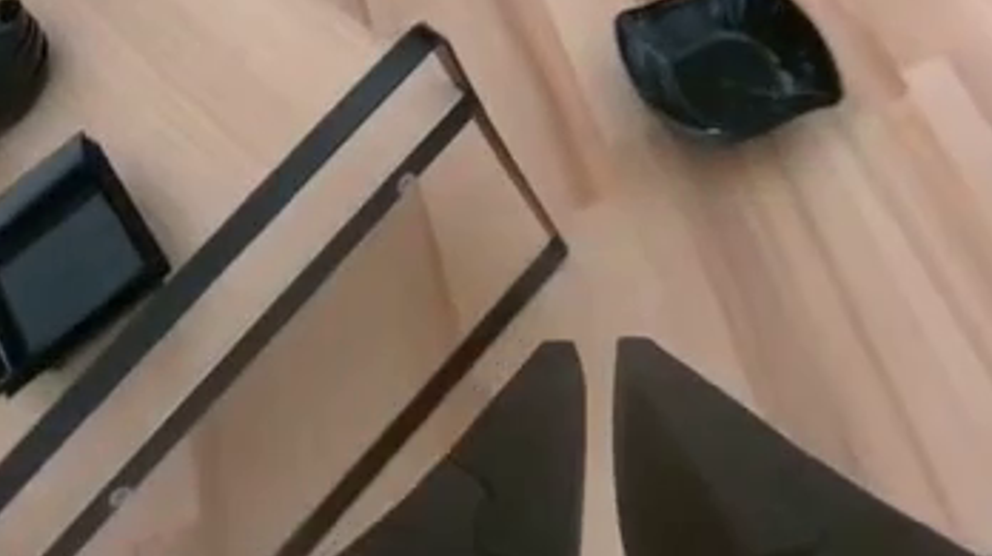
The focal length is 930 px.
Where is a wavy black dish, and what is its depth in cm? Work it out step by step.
Location: (725, 52)
Edges: (642, 94), (811, 24)
Size in pixels = sqrt((811 - 642)^2 + (94 - 24)^2) = 183 px
True size: about 8.0 cm
Distance = focal length * true size / size in pixels = 930 * 8.0 / 183 = 40.7 cm
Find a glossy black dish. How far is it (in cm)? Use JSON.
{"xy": [52, 260], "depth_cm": 29.6}
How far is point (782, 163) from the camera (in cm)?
42.2
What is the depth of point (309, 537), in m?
0.402
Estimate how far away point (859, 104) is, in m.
0.425
